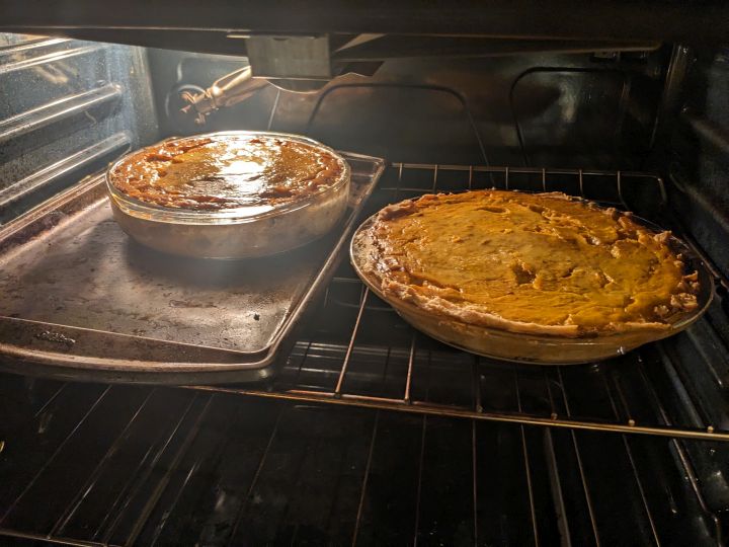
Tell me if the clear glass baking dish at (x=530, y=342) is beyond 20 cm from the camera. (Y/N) Y
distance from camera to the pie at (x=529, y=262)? 55.7 cm
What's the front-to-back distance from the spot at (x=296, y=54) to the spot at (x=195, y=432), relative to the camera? 20.3 cm
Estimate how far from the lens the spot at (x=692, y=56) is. 64.2 cm
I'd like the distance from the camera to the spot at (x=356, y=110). 75.5 cm
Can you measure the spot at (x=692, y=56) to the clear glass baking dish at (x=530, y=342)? 32.6 cm
